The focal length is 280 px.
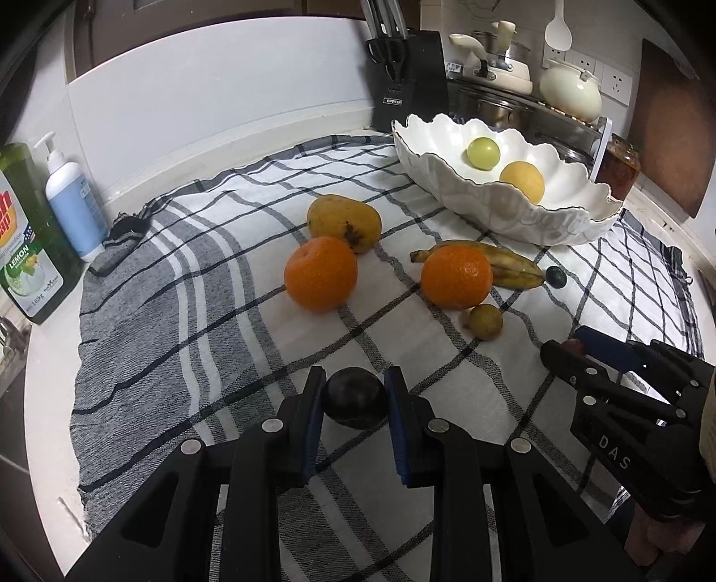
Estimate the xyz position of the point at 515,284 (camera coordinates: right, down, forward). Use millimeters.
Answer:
(121, -15, 182)

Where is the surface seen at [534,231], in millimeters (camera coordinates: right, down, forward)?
(151, -61, 190)

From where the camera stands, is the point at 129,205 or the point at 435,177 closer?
the point at 435,177

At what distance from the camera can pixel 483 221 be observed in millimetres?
214

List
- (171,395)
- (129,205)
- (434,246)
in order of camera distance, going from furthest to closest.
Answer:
(129,205) → (434,246) → (171,395)

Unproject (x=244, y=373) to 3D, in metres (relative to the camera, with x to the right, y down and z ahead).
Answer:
(-0.065, 0.041, 0.149)

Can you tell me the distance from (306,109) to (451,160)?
0.893ft

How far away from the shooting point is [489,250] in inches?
7.15

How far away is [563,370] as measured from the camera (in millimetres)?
124

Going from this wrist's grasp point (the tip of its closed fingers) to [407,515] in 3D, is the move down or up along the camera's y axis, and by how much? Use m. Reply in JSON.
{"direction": "down", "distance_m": 0.064}

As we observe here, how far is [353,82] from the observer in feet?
1.343

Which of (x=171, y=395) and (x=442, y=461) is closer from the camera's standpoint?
(x=442, y=461)

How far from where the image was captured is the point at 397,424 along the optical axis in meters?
0.080

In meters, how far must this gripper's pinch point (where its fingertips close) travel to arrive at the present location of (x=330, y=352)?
0.033

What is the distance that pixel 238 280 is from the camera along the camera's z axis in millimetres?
199

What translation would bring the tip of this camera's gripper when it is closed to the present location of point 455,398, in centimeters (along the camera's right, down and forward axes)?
(5.6, 1.7, 0.8)

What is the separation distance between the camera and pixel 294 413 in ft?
0.272

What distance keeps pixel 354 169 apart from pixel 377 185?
0.055 metres

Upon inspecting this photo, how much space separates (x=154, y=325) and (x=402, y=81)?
51.6 centimetres

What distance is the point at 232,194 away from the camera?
0.936 ft

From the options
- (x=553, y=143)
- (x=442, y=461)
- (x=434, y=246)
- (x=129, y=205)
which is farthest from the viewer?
(x=553, y=143)

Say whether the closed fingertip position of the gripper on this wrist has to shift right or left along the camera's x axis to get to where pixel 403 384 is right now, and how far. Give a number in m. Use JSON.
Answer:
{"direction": "right", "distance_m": 0.019}

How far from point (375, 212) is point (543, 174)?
12.13 inches

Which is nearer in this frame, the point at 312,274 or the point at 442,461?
the point at 442,461

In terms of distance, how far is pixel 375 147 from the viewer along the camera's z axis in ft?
1.273

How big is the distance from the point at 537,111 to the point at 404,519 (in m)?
0.811

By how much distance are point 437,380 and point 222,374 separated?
4.94 inches
